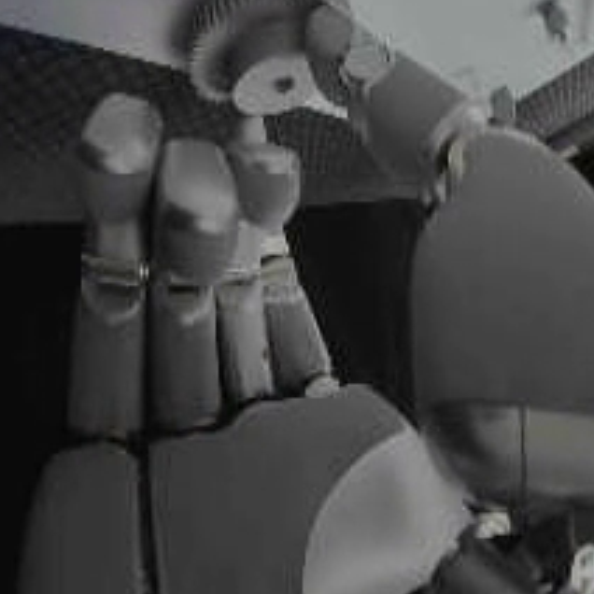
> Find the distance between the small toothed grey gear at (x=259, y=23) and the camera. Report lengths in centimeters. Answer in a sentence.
The small toothed grey gear at (x=259, y=23) appears at a camera distance of 10.0 centimeters.
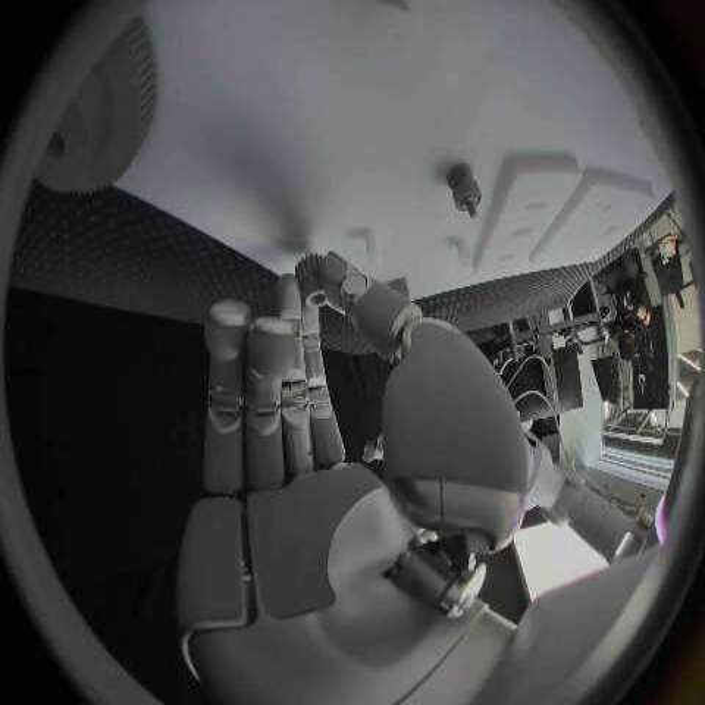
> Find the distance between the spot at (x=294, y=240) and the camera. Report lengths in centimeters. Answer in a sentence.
The spot at (x=294, y=240) appears at a camera distance of 11.4 centimeters.
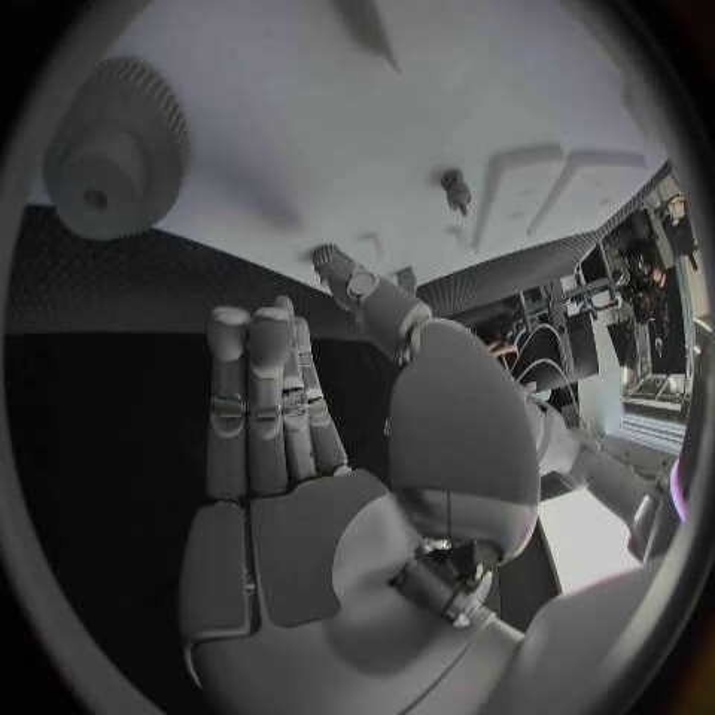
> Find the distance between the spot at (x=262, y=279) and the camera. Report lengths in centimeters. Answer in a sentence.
The spot at (x=262, y=279) appears at a camera distance of 15.4 centimeters.
